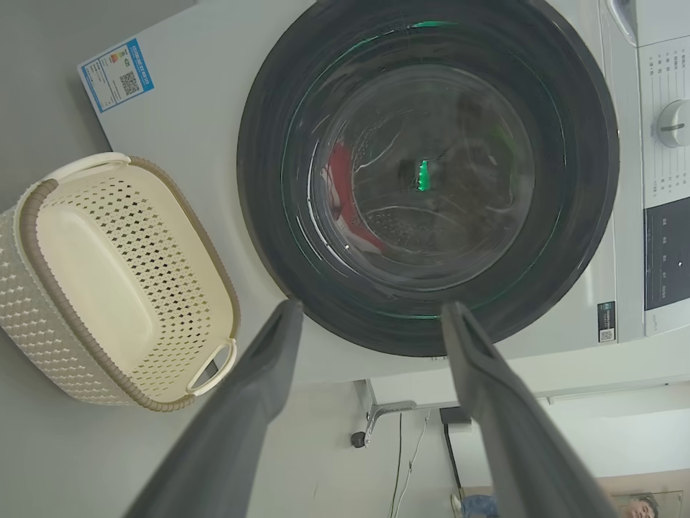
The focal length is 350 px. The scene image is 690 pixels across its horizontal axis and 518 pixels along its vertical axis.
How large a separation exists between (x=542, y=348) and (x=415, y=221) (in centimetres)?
26.8

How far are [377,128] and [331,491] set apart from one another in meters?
1.099

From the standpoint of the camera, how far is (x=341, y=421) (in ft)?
4.186

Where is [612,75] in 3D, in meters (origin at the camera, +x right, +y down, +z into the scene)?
(0.306, -0.211, 0.378)

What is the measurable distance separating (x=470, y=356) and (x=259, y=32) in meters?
0.508

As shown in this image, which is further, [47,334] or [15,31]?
[15,31]

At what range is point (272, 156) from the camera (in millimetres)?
479

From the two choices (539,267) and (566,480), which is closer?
(566,480)

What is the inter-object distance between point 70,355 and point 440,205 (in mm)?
458

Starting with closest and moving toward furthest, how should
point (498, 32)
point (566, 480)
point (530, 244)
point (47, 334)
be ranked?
point (566, 480) → point (47, 334) → point (498, 32) → point (530, 244)

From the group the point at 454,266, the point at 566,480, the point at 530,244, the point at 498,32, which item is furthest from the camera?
the point at 454,266

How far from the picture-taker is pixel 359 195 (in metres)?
0.540

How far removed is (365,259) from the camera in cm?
54.9

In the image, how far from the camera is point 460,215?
0.504 meters

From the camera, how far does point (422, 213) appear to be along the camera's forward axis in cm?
52.8

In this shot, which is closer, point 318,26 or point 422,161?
point 318,26

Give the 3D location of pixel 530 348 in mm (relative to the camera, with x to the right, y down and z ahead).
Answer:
(278, 134, 497)

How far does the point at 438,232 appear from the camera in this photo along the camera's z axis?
52.1 cm

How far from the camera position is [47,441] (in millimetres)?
426

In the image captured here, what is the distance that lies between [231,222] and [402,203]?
253 millimetres

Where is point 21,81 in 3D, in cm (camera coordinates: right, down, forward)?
(-45.6, -25.0, 52.4)

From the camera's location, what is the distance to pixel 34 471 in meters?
0.405

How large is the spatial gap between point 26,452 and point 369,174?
0.542m
